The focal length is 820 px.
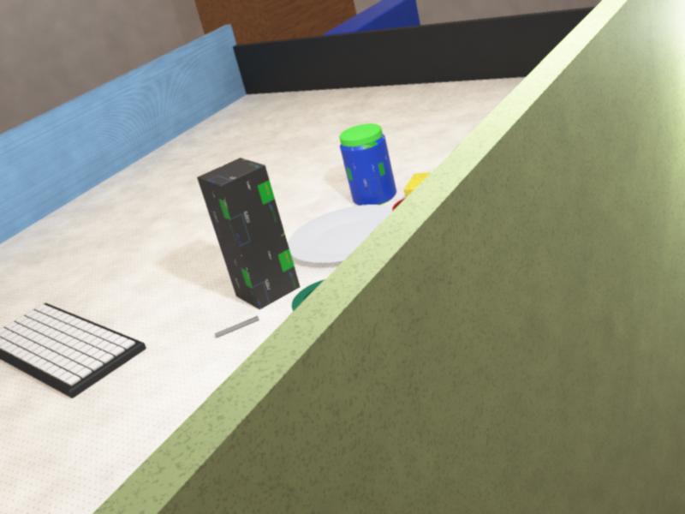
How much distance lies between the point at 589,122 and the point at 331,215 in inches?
36.78

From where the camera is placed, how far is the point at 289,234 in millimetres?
1465

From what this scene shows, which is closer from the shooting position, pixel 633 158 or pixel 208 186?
pixel 633 158

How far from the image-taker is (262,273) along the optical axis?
1230mm

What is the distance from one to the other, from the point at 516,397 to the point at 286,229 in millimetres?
1054

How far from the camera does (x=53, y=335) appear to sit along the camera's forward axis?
1.29 m

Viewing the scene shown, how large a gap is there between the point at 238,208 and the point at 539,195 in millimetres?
752

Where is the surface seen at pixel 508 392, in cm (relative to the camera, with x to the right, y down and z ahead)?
(9.1, 7.4, 45.1)

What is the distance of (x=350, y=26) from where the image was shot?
98.43 inches

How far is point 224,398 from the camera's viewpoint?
27.0 cm

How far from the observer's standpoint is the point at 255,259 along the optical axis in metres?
1.22

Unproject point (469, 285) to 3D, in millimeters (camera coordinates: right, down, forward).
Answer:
(62, 14, 399)

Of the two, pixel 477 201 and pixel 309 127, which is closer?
pixel 477 201

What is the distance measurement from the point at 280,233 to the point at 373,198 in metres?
0.29

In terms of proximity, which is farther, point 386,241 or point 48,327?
point 48,327

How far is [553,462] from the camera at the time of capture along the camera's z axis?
0.53 metres

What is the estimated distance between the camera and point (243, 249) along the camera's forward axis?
1.20 meters
